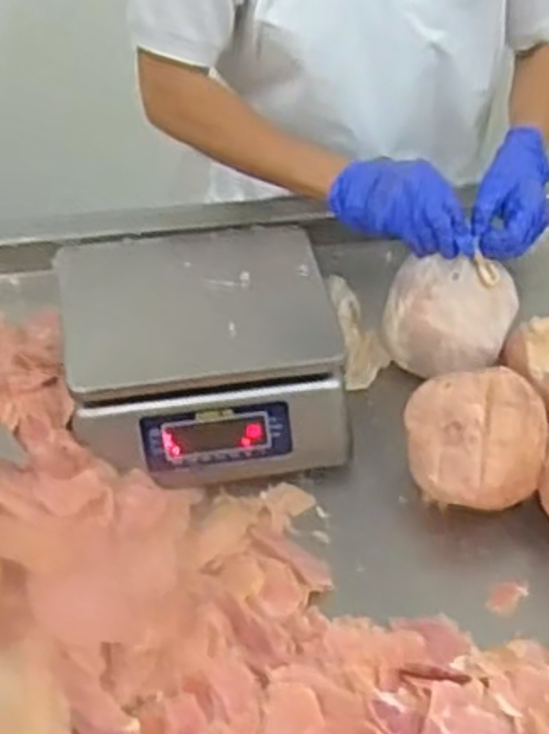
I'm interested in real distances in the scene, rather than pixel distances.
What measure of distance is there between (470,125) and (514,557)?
50.6 cm

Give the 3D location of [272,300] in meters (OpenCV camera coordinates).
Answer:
(0.001, -0.055, 0.912)

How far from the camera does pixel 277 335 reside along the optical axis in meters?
0.885

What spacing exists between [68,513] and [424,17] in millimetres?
581

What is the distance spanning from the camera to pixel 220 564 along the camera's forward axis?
0.788 m

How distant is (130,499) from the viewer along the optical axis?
0.820 m

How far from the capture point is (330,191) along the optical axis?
97.8 centimetres

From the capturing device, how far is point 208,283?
0.919 m

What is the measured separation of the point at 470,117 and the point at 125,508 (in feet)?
1.890

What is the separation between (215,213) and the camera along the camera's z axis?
3.836ft

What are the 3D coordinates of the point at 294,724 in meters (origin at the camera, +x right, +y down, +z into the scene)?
(0.012, 0.241, 0.662)

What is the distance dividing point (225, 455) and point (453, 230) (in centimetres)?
29.8

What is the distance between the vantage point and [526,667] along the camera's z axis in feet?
2.367

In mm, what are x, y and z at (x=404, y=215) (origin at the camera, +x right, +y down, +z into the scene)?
(121, -135, 945)

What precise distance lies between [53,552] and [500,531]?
14.32 inches

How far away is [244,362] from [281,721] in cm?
31.3

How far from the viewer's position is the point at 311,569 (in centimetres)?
81.4

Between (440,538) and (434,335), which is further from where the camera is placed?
(434,335)

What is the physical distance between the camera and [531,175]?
97.5 cm
